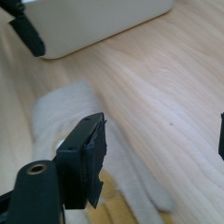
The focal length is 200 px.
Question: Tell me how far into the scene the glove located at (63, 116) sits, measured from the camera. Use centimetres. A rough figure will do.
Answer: approximately 23 cm

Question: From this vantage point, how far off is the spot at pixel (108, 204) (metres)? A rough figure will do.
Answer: approximately 0.18 m

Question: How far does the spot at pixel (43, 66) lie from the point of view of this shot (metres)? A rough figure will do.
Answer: approximately 0.33 m

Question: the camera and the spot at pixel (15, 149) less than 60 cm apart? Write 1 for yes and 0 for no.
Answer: 1

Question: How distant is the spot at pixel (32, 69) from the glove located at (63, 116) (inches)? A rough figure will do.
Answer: approximately 5 in

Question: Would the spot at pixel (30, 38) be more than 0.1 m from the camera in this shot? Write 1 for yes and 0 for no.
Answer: 1

